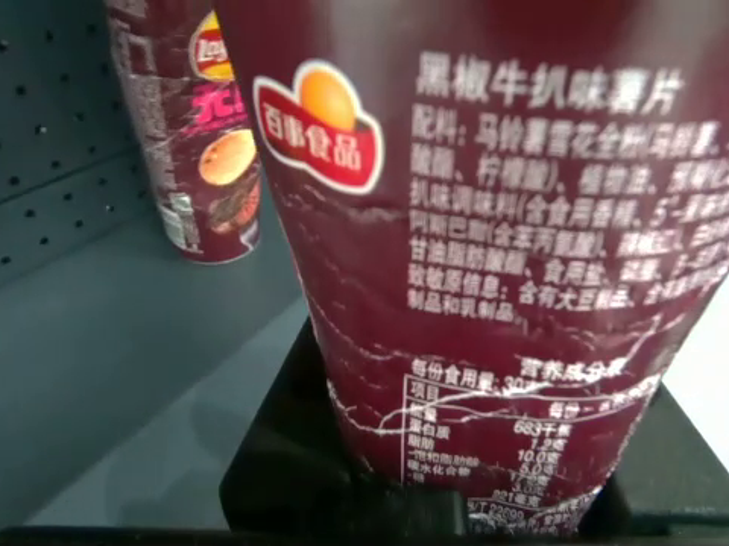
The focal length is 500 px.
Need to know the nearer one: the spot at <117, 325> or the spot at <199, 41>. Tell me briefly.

The spot at <199, 41> is in front.

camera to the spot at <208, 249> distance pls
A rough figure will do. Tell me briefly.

The spot at <208, 249> sits about 37 centimetres away.

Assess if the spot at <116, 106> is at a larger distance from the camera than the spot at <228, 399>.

yes

